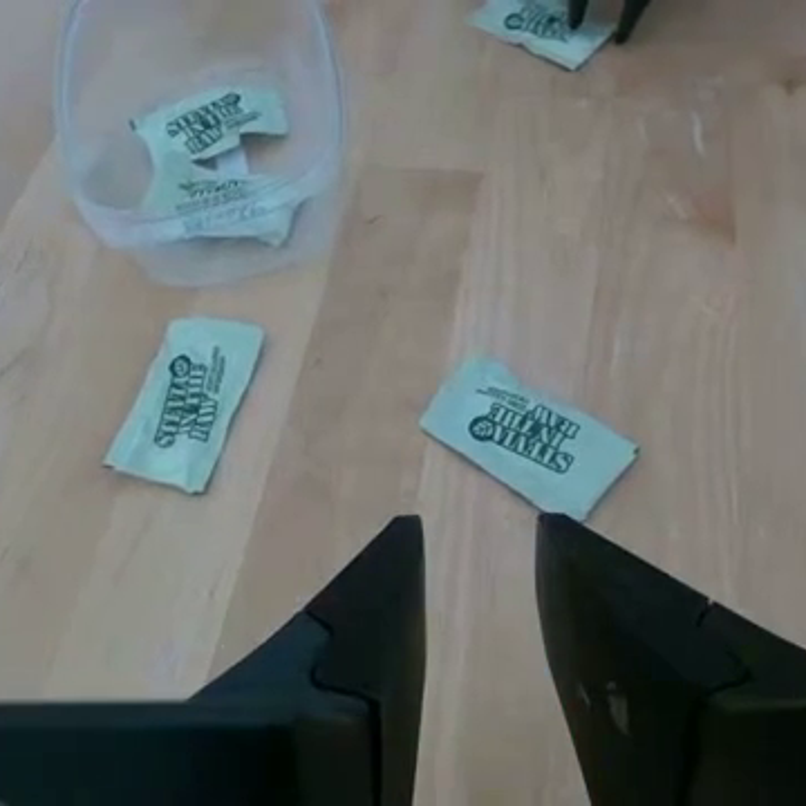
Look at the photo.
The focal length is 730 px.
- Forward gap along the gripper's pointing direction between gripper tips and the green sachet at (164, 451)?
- The fingertips would draw even with the green sachet at (164, 451) after a forward move of 5 inches.
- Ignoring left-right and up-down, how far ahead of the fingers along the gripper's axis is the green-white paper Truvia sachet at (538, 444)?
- Along the tool axis, the green-white paper Truvia sachet at (538, 444) sits beyond the tool tip by 4 inches.
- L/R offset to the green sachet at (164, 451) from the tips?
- Compared with the fingertips, the green sachet at (164, 451) sits off to the side by 3 inches to the left.
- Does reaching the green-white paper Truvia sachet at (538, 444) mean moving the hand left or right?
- The lateral correction needed for the green-white paper Truvia sachet at (538, 444) is to the right.
